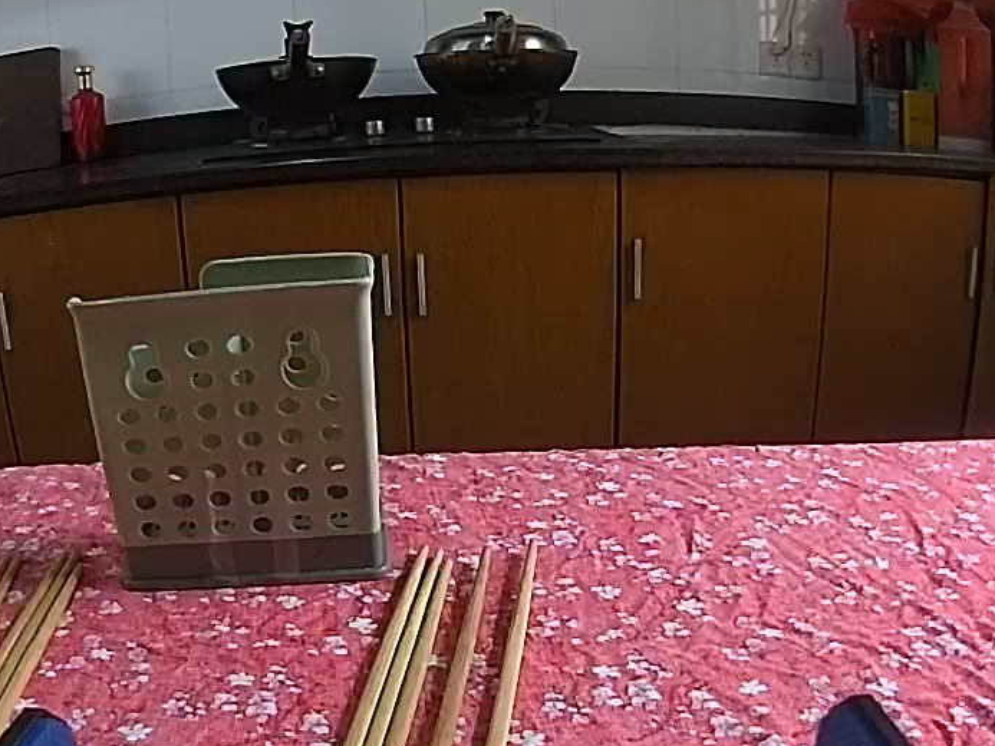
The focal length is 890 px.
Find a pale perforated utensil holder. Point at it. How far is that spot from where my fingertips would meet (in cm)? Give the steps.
Where the fingertips would meet: at (456, 702), depth ≈ 12.9 cm
Pale perforated utensil holder: at (231, 389), depth ≈ 37.6 cm
Forward = object depth − fingertip depth = 37.6 − 12.9 = 24.7 cm
Right of the fingertips ≈ -9.5 cm
Down from the fingertips ≈ -6.6 cm
Total distance = √(forward² + right² + down²) = √(24.7² + (-9.5)² + (-6.6)²) = 27.3 cm
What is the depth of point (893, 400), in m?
1.663
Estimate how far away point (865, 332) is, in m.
1.602
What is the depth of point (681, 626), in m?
0.372
